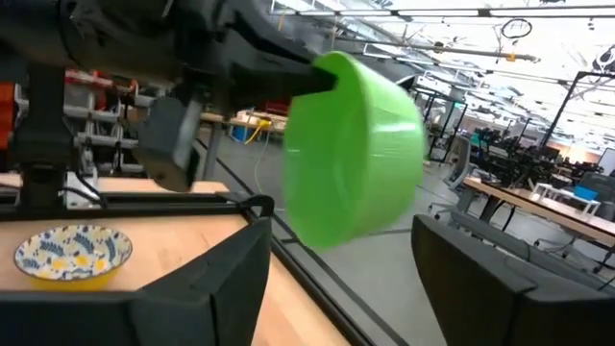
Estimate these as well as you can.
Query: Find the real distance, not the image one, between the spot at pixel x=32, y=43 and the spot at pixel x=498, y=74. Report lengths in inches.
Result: Approximately 214.4 in.
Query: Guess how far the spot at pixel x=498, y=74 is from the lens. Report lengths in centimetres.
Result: I'd estimate 453.2 cm.
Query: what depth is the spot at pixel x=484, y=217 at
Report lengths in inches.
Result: The depth is 103.6 in.
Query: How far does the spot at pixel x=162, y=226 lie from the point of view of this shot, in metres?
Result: Depth: 0.620 m.
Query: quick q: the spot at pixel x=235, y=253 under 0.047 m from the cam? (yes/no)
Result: no
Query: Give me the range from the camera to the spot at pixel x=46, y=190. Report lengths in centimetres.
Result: Looks like 52.9 cm.
